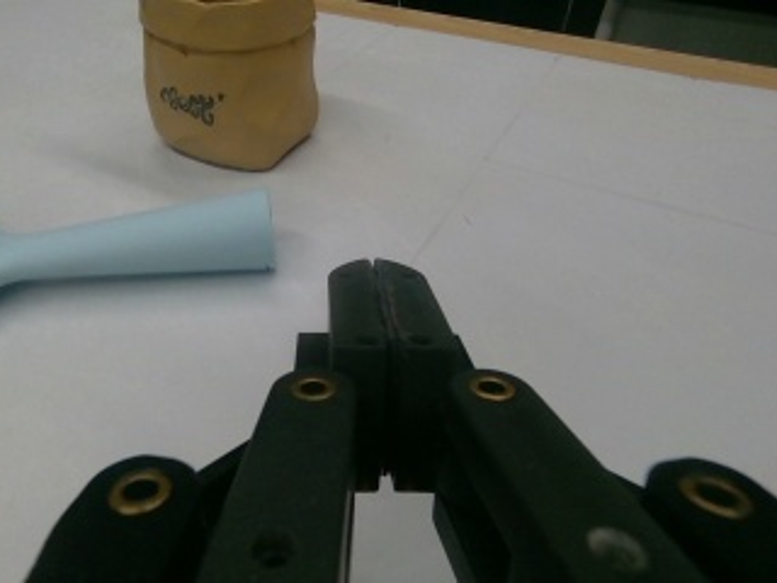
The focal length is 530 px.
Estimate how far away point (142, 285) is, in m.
0.202
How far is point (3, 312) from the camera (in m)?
0.194
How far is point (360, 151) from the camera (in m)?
0.269
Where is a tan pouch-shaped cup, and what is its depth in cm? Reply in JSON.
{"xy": [229, 49], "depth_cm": 21.6}
